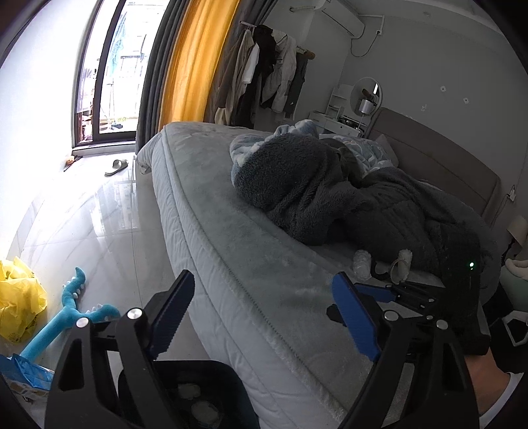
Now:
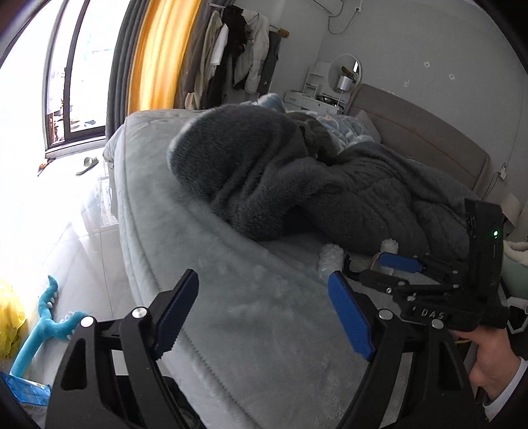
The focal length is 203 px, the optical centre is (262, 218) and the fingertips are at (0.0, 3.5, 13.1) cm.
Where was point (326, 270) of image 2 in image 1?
[360, 268]
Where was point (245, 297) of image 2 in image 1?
[304, 283]
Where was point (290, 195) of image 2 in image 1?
[337, 210]
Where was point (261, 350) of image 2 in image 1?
[319, 322]
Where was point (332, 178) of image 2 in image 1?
[366, 198]
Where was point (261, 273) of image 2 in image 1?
[313, 267]
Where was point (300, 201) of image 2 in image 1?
[345, 215]
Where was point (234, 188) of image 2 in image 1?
[292, 201]
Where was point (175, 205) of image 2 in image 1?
[237, 211]
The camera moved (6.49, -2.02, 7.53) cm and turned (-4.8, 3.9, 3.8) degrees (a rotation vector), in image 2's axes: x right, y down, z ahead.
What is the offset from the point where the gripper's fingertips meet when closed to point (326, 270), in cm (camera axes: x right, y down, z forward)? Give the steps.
Same point in image 1: (360, 268)
Lens distortion: too large to triangulate
Depth ≈ 24.8 cm
Right of the camera ≈ 8.3 cm
Down from the camera ≈ 6.7 cm
Offset = (right, down, depth) − fingertips = (8.3, 6.7, 24.8) − (0.0, 3.5, 13.1) = (8.3, 3.2, 11.7) cm
Would closing now pinch that exact spot? no
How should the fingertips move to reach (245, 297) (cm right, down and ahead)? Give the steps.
Same point in image 1: (304, 283)
Lens distortion: too large to triangulate
Depth ≈ 21.0 cm
Right of the camera ≈ -1.9 cm
Down from the camera ≈ 8.6 cm
Offset = (right, down, depth) − fingertips = (-1.9, 8.6, 21.0) − (0.0, 3.5, 13.1) = (-1.9, 5.1, 7.9) cm
Would closing now pinch that exact spot? no
